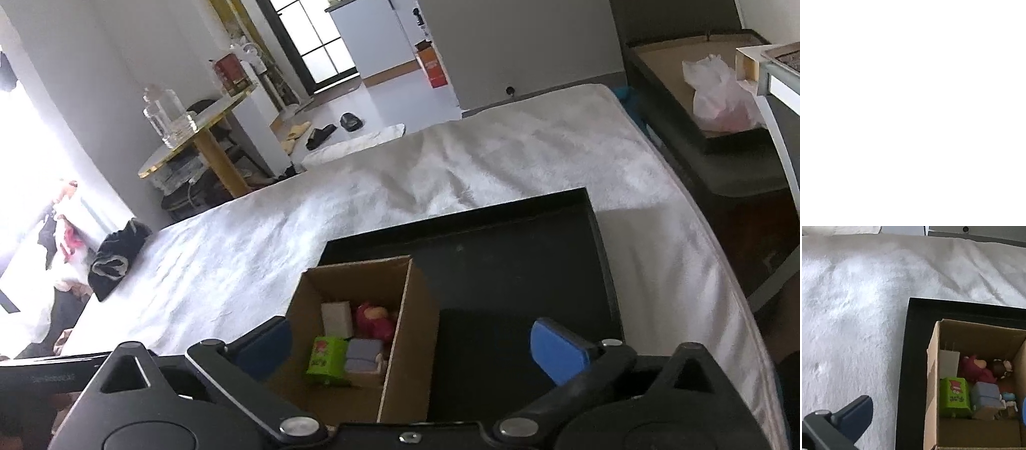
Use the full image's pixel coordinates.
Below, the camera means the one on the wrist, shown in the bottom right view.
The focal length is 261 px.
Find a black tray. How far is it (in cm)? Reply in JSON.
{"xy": [913, 366], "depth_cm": 41.0}
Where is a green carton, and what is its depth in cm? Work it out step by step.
Position in the image: (955, 397)
Opposite edges: (955, 377), (955, 417)
Apparent size = 417 - 377 = 40 px
Physical size: about 5.5 cm
Depth = focal length * physical size / apparent size = 261 * 5.5 / 40 = 35.9 cm
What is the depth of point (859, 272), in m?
0.582
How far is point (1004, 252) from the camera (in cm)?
74.5
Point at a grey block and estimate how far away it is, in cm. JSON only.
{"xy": [986, 392], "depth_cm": 34.8}
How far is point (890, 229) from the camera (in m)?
1.712
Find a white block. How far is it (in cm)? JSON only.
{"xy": [950, 362], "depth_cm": 38.3}
